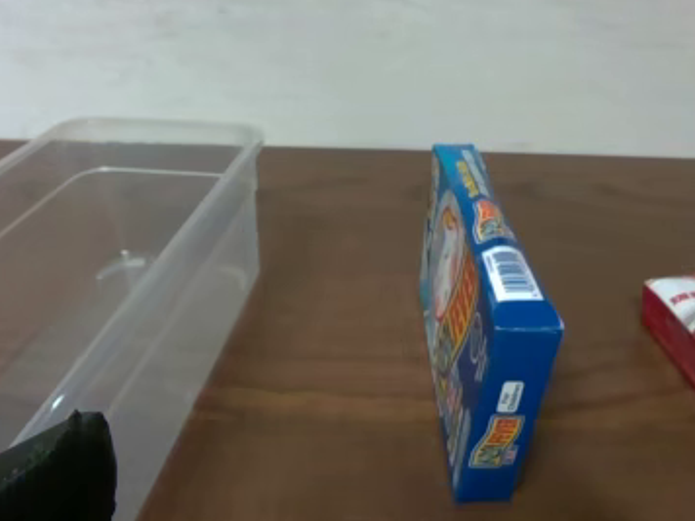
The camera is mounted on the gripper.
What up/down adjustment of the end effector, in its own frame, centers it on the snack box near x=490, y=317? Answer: Down: 57 millimetres
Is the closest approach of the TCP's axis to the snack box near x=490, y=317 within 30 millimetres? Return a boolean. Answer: False
